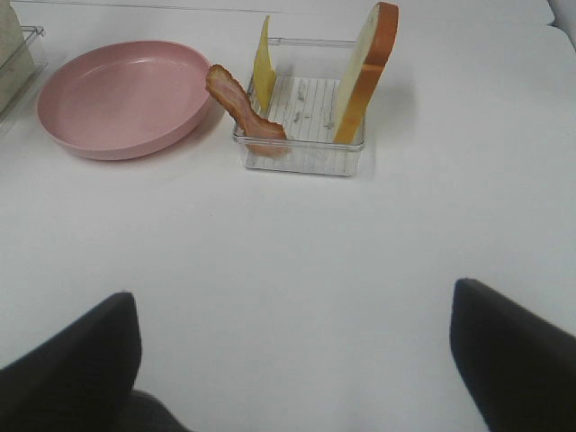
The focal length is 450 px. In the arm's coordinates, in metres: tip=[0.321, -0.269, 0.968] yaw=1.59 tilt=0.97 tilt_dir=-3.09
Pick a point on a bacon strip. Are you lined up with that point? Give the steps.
Bacon strip: at (225, 89)
Spot straight below the gripper: below the image
Offset right in the image ≈ -0.062 m
Offset up in the image ≈ 0.294 m
Image right, in the arm's axes = (cos(yaw), sin(yaw)) = (cos(1.59), sin(1.59)) = (-0.019, 1.000)
Image up, in the arm's axes = (-sin(yaw), cos(yaw)) = (-1.000, -0.019)
Move = offset right × image right + offset up × image up = -0.062 × (-0.019, 1.000) + 0.294 × (-1.000, -0.019) = (-0.293, -0.068) m
New position = tip + move = (0.321, -0.269) + (-0.293, -0.068) = (0.028, -0.337) m
Length of the move = √((-0.293)² + (-0.068)²) = 0.301 m
Lined up (within 0.02 m)? 0.301 ≥ 0.02, so no
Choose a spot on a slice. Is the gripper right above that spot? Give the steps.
Slice: at (374, 42)
Spot straight below the gripper: below the image
Offset right in the image ≈ 0.077 m
Offset up in the image ≈ 0.301 m
Image right, in the arm's axes = (cos(yaw), sin(yaw)) = (cos(1.59), sin(1.59)) = (-0.019, 1.000)
Image up, in the arm's axes = (-sin(yaw), cos(yaw)) = (-1.000, -0.019)
Move = offset right × image right + offset up × image up = 0.077 × (-0.019, 1.000) + 0.301 × (-1.000, -0.019) = (-0.302, 0.071) m
New position = tip + move = (0.321, -0.269) + (-0.302, 0.071) = (0.019, -0.198) m
Length of the move = √((-0.302)² + 0.071²) = 0.310 m
Lined up (within 0.02 m)? 0.310 ≥ 0.02, so no
